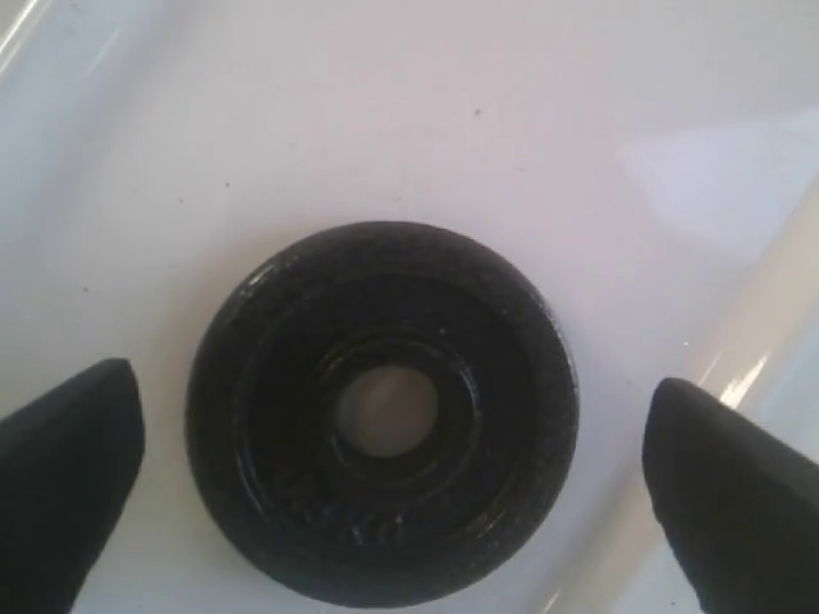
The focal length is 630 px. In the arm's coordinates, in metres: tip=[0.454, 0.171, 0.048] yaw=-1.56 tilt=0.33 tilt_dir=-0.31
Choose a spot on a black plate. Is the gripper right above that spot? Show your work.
Black plate: at (381, 412)
Going straight down, the gripper lands at: (391, 408)
Offset right in the picture ≈ -0.002 m
Offset up in the picture ≈ -0.001 m
Picture right, in the arm's axes = (cos(yaw), sin(yaw)) = (cos(-1.56), sin(-1.56)) = (0.011, -1.000)
Picture up, in the arm's axes = (-sin(yaw), cos(yaw)) = (1.000, 0.011)
Move = offset right × picture right + offset up × picture up = -0.002 × (0.011, -1.000) + (-0.001) × (1.000, 0.011) = (-0.001, 0.002) m
Target = tip + move = (0.454, 0.171) + (-0.001, 0.002) = (0.453, 0.173) m
Length of the move = √((-0.001)² + 0.002²) = 0.002 m
Lined up (within 0.02 m)? 0.002 < 0.02, so yes
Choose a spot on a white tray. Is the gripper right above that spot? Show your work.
White tray: at (614, 115)
Going straight down, the gripper lands at: (391, 408)
Offset right in the picture ≈ 0.055 m
Offset up in the picture ≈ 0.072 m
Picture right, in the arm's axes = (cos(yaw), sin(yaw)) = (cos(-1.56), sin(-1.56)) = (0.011, -1.000)
Picture up, in the arm's axes = (-sin(yaw), cos(yaw)) = (1.000, 0.011)
Move = offset right × picture right + offset up × picture up = 0.055 × (0.011, -1.000) + 0.072 × (1.000, 0.011) = (0.073, -0.054) m
Target = tip + move = (0.454, 0.171) + (0.073, -0.054) = (0.527, 0.117) m
Length of the move = √(0.073² + (-0.054)²) = 0.091 m
Lined up (within 0.02 m)? 0.091 ≥ 0.02, so no
